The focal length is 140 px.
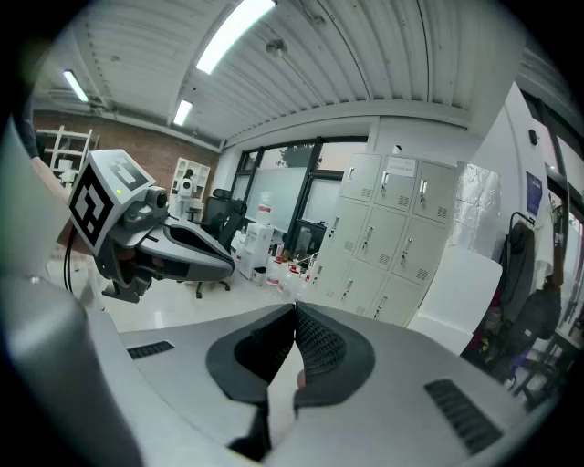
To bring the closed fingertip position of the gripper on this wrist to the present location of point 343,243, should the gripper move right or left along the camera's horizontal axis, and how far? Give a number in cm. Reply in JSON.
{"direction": "right", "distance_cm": 43.3}

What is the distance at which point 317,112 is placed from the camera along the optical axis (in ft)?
5.967

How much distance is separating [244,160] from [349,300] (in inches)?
173.70

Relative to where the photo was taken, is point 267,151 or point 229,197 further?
point 267,151

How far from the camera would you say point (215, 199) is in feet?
7.284

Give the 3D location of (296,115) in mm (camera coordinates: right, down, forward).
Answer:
(45, -2204, 2078)

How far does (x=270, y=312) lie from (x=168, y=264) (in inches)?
4.25

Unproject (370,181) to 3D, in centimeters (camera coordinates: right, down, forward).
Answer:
(64.0, -43.8, 101.7)

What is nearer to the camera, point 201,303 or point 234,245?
point 201,303

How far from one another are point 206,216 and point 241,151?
278.3 centimetres

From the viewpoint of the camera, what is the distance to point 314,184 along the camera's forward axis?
2.272 meters

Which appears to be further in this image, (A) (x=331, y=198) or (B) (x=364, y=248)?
(A) (x=331, y=198)

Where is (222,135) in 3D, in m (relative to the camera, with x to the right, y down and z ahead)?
(-2.257, -3.145, 3.525)

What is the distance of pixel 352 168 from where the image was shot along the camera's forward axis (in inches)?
43.83

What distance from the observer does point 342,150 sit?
78.83 inches

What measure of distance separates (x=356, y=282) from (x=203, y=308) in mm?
1554

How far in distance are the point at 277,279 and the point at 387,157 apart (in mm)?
1838

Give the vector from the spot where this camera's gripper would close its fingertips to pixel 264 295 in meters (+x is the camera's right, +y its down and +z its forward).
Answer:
(-0.404, 0.789, 1.709)

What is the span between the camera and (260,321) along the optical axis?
78mm

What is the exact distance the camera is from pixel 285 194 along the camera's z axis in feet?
8.616

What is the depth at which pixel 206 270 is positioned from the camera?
0.134m

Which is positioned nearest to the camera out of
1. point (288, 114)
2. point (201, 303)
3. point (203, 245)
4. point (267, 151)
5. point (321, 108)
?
point (203, 245)

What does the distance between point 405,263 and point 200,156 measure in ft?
18.125

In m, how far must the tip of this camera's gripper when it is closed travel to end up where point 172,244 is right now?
0.127

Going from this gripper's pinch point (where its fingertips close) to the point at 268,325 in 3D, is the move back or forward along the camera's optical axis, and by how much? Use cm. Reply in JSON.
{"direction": "back", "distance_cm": 3.0}

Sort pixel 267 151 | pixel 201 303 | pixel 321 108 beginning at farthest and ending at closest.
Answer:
pixel 267 151, pixel 321 108, pixel 201 303

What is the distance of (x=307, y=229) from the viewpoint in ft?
7.713
